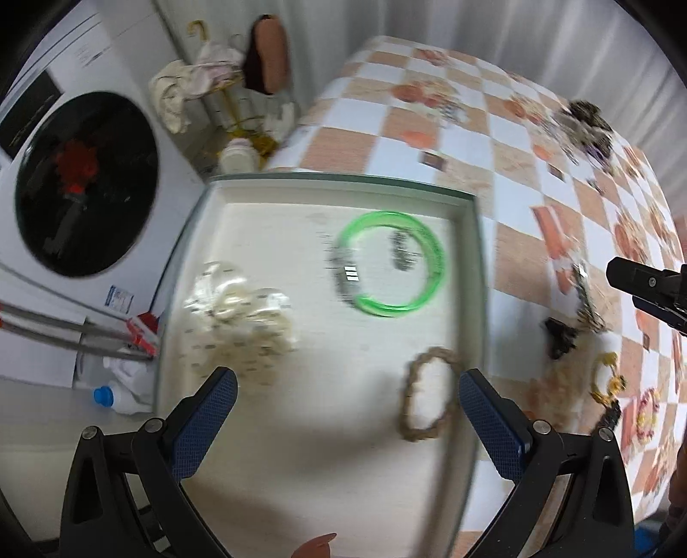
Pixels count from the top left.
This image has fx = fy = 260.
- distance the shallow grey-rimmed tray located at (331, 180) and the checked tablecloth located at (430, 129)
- 0.155 meters
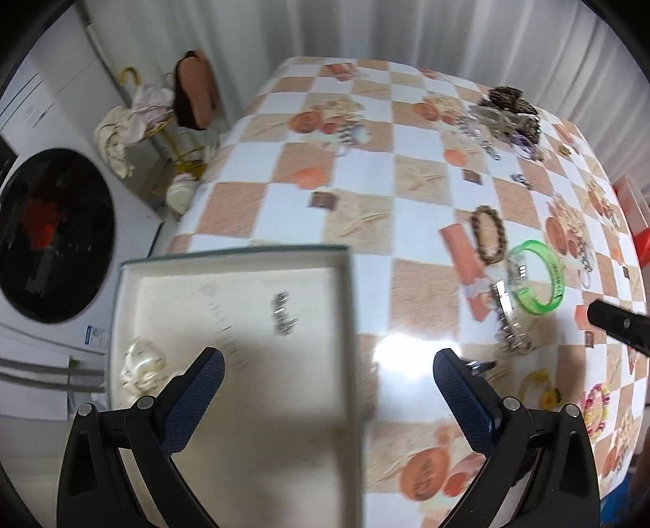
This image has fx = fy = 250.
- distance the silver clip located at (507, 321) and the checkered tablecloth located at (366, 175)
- 0.200 meters
